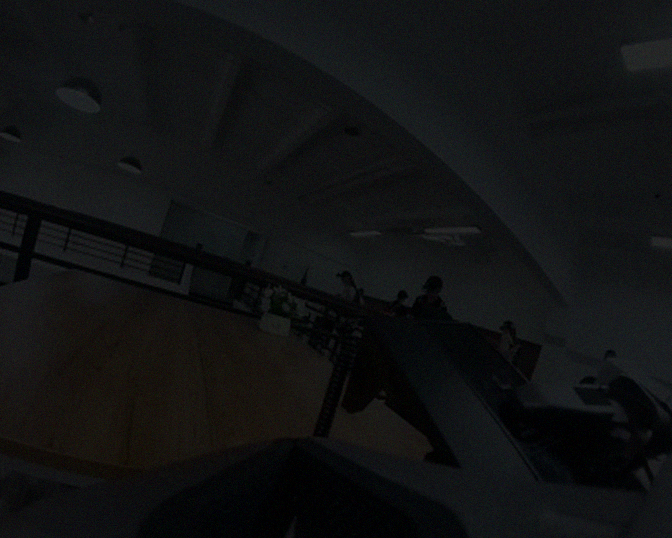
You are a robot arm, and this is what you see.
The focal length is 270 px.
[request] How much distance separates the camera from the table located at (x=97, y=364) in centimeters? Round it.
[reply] Estimated at 29 cm.
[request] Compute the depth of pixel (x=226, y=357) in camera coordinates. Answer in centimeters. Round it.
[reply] It's roughly 56 cm from the lens.
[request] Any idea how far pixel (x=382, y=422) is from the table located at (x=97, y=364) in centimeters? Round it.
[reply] They're about 54 cm apart.
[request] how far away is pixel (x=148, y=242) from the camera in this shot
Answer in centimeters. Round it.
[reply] Approximately 103 cm.
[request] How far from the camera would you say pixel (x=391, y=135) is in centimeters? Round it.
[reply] It's roughly 186 cm from the lens.
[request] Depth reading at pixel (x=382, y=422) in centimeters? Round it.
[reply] I'd estimate 53 cm.
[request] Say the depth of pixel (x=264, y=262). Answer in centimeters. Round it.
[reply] I'd estimate 542 cm.
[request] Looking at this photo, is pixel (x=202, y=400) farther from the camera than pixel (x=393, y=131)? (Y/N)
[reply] N
